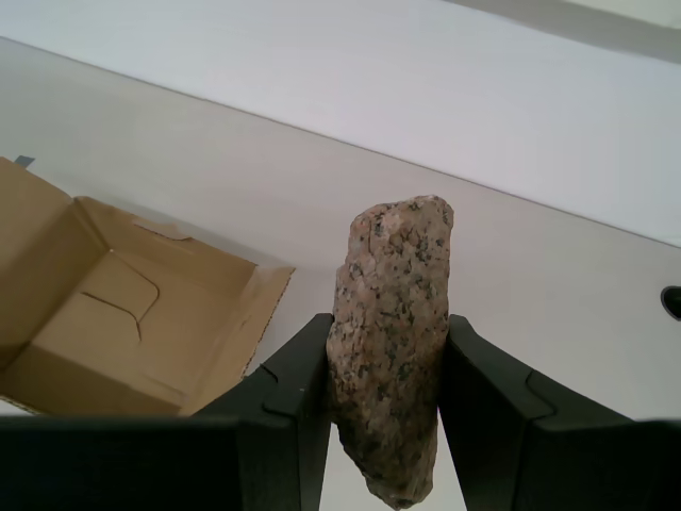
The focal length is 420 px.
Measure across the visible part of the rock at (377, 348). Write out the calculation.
Real size ≈ 2.5 cm
Endpoints: (326, 344), (441, 355)
Apparent size = sqrt((441 - 326)^2 + (355 - 344)^2) = 116 px
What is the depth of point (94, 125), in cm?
65.5
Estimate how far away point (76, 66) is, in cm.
72.2
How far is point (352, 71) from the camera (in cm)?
56.8
